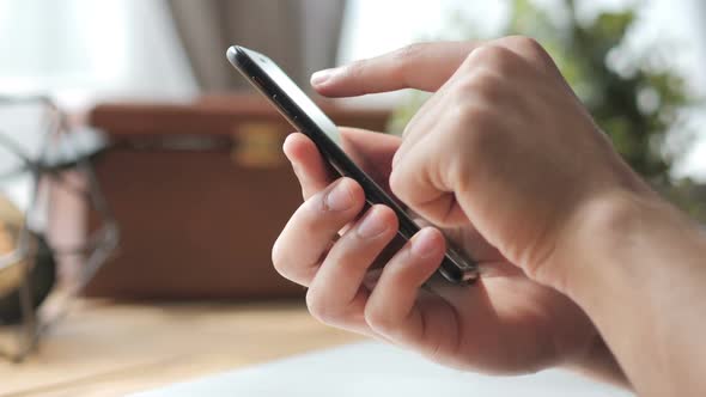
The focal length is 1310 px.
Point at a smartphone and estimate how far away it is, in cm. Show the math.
Pixel: (334, 148)
Endpoints: (233, 46), (468, 280)
Size in the image = sqrt((468 - 233)^2 + (280 - 46)^2) = 332 px
Real size: about 14.0 cm
Distance from the camera = focal length * real size / size in the image = 1310 * 14.0 / 332 = 55.2 cm
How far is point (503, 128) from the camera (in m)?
0.480
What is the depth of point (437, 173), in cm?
49.1
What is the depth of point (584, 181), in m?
0.482
